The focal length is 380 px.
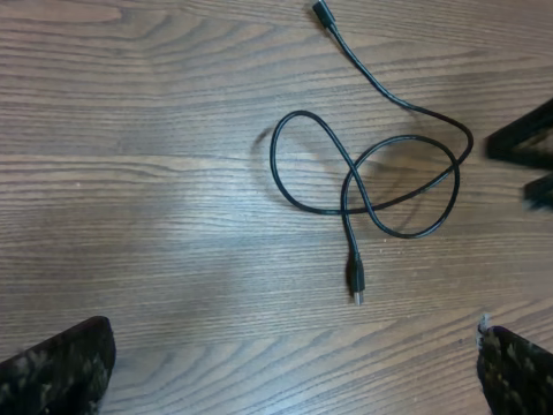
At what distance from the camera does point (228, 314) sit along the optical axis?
0.326 m

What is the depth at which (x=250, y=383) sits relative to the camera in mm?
328

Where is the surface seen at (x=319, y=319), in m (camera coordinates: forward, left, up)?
(0.345, -0.040, -0.104)

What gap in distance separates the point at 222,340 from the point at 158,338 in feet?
0.172

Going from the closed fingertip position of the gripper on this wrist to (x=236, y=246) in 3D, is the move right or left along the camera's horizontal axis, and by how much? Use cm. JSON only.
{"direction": "left", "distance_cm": 4.0}

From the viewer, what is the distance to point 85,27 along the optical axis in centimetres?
31.0

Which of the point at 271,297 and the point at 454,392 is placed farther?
the point at 454,392

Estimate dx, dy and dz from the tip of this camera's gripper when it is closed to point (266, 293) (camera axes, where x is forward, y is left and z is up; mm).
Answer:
(239, 14, -42)

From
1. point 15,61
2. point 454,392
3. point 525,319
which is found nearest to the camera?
point 15,61

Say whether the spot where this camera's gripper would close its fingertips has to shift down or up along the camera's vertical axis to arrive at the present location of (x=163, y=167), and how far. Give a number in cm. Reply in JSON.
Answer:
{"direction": "up", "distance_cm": 6.7}

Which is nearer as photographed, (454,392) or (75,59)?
(75,59)

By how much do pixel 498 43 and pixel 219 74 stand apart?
0.319 metres

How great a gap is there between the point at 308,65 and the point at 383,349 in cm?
28.3

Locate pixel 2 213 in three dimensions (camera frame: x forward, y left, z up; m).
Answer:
(0.291, 0.203, -0.005)

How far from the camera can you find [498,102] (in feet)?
1.323

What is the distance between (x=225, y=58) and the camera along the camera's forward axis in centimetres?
33.4

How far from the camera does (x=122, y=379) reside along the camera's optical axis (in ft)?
1.001

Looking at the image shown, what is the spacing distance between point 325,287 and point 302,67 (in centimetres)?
20.7

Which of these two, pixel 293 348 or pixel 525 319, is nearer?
pixel 293 348

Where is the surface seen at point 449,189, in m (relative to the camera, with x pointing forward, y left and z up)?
(0.384, -0.183, 0.019)

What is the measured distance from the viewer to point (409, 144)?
374 millimetres

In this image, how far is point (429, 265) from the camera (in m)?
0.374

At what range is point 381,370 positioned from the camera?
0.357 metres

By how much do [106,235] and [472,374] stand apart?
0.384 meters

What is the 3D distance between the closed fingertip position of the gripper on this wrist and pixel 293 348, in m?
0.261

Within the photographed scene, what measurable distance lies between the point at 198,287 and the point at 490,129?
1.144ft

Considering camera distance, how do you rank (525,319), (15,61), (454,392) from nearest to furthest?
(15,61) < (454,392) < (525,319)
